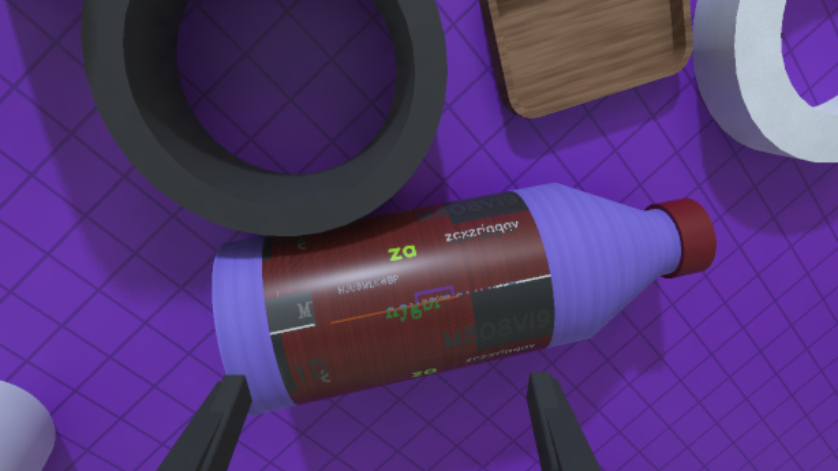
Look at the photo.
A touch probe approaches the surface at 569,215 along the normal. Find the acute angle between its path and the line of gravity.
55°

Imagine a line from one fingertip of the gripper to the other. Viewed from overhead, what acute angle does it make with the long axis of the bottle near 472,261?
8°

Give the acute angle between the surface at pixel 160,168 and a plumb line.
90°

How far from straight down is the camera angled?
20°

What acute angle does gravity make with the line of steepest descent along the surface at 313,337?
78°

